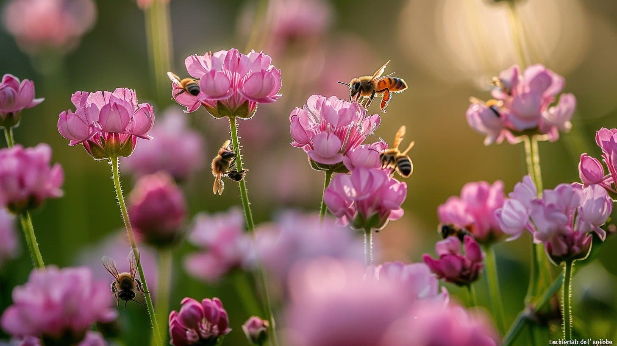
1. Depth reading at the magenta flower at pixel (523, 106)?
217 millimetres
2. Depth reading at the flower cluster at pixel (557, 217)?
179 millimetres
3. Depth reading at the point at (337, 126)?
193 millimetres
